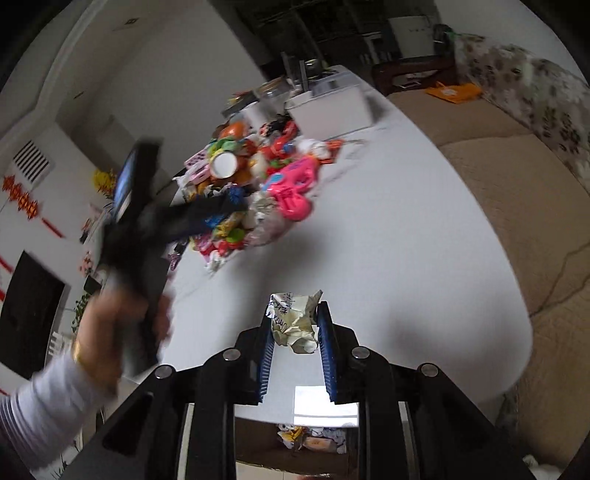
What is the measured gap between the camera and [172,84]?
2.200 metres

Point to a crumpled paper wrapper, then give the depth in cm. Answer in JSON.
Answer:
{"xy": [295, 323], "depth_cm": 11.3}

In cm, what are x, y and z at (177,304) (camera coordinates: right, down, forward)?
(-22.3, 9.0, 37.4)

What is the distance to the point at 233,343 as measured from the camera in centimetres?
27.5

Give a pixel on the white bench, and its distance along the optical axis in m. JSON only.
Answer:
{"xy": [406, 240], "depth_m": 0.243}

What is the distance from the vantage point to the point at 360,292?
9.32 inches

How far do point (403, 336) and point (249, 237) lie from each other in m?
0.263

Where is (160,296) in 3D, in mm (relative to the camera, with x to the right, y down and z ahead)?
(-121, 36, 173)

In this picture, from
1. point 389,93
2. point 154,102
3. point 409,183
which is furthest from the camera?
point 154,102

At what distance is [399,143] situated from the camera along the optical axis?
1.126ft

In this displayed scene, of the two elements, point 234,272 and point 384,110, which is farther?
point 384,110

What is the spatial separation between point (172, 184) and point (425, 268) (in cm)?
437.3

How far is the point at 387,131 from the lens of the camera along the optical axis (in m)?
0.379

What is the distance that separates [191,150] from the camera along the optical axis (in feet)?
10.523

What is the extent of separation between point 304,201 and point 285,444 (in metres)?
0.873

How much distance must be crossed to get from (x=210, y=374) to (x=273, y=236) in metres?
0.286

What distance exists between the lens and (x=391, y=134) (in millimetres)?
366

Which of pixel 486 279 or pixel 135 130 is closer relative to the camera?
pixel 486 279

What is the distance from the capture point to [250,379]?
7.1 centimetres
